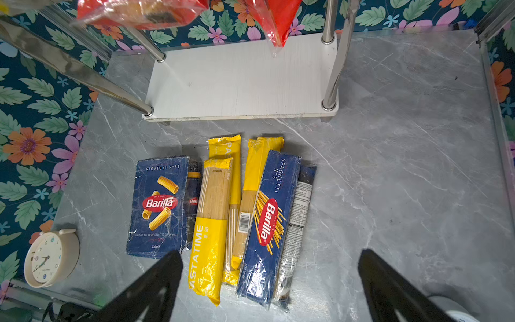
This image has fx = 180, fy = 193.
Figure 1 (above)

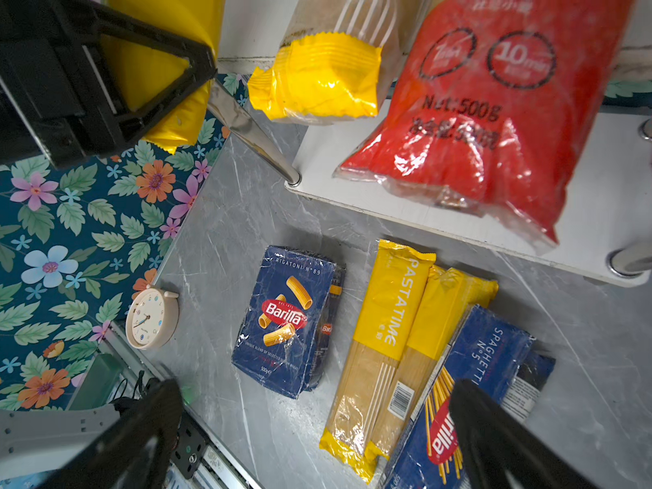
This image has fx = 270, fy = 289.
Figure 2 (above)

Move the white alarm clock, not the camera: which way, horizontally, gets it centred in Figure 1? Right.
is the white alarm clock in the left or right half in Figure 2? Left.
